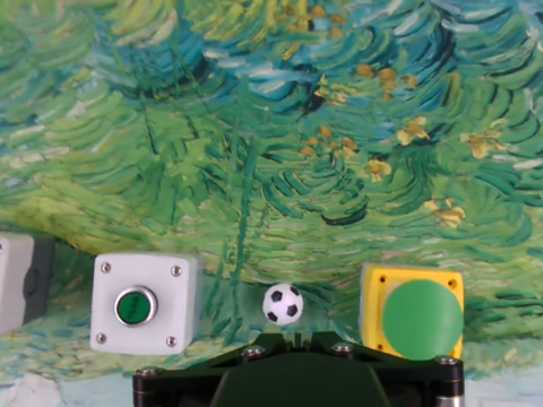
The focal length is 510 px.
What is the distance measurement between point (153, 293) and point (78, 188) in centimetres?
14.1

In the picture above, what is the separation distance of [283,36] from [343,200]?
0.16 m

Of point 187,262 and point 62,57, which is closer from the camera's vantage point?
point 187,262

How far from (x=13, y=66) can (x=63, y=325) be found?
0.770ft

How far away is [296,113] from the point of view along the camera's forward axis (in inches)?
18.28

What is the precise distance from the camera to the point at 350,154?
462 mm

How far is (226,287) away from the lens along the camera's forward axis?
46.2 cm

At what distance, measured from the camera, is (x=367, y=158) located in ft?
1.51

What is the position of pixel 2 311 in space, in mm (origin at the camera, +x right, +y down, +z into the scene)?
(-198, 80, 390)

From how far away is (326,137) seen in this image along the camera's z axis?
1.519ft

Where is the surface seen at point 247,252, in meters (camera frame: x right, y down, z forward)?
(-0.022, 0.044, 0.462)

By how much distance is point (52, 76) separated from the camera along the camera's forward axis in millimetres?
472

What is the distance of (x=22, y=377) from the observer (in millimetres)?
465

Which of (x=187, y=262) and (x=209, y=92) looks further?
(x=209, y=92)

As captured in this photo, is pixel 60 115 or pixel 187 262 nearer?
pixel 187 262

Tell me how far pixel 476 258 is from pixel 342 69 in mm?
211

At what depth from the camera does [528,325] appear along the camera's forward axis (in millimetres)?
452

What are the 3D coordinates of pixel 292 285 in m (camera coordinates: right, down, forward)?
(0.018, 0.072, 0.444)

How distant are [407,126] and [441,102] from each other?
0.04 meters

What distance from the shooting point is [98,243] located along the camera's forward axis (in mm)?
466

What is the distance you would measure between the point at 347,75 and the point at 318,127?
5.4 centimetres
